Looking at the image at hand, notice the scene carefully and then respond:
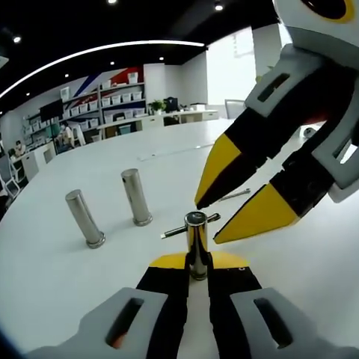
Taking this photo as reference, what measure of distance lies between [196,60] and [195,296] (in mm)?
5514

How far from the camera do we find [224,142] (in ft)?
0.276

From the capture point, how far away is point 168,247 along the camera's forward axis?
147 millimetres

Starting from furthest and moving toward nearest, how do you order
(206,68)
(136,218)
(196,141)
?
(206,68)
(196,141)
(136,218)

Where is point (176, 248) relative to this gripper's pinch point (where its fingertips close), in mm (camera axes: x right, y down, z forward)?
(-18, 6, 31)

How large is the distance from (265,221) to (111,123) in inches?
139.77

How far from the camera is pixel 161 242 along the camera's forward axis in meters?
0.153

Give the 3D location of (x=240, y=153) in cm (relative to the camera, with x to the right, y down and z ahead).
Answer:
(3.1, -1.4, 7.7)

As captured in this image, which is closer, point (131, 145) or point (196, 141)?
point (196, 141)

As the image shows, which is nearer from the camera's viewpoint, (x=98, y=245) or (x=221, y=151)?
(x=221, y=151)

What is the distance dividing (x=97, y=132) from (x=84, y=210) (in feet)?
16.902

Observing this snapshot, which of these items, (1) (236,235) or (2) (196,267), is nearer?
(1) (236,235)

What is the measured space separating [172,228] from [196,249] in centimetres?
7.7

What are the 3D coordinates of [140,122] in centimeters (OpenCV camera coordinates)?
(-75.5, -106.1, 280.2)

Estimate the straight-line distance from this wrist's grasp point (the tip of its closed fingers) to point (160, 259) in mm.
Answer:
38

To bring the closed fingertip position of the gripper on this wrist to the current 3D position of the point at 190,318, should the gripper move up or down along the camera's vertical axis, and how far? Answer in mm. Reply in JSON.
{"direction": "down", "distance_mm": 37}

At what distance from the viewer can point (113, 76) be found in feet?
13.866

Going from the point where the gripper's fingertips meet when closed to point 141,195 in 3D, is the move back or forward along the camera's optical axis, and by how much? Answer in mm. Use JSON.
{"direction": "forward", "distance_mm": 56}

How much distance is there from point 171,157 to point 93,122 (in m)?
5.011

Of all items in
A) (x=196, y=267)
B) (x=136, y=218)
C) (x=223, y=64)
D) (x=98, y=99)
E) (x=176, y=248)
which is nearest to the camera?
(x=196, y=267)

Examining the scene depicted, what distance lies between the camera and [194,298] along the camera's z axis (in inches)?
3.74

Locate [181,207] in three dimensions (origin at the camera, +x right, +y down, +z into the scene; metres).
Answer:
(0.002, 0.037, 0.205)

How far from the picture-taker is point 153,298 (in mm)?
53

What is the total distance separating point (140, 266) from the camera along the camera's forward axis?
0.128 metres

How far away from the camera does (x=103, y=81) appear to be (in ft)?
13.647

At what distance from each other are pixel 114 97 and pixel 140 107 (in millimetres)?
940

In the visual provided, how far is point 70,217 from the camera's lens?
0.657 feet
